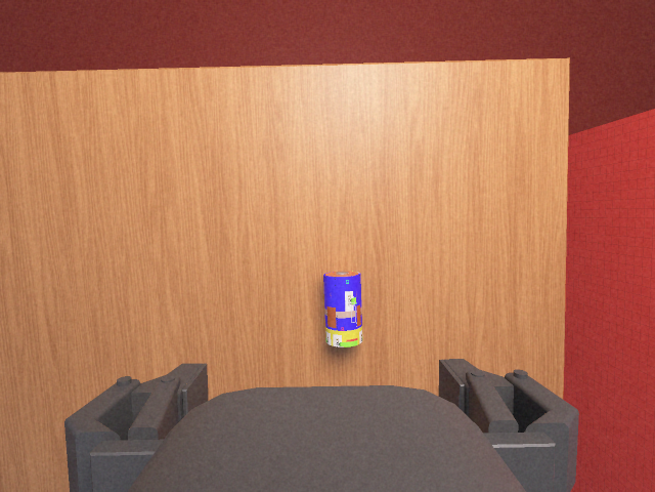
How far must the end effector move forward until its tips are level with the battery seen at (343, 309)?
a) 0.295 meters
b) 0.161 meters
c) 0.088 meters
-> b
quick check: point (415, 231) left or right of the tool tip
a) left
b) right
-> b
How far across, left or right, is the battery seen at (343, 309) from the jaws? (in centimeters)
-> Right by 1.7 centimeters.
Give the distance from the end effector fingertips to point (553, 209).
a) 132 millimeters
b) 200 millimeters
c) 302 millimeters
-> c
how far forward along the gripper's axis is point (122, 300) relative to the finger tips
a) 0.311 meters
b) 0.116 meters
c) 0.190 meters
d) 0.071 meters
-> c
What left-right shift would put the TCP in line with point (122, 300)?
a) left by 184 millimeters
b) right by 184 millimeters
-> a
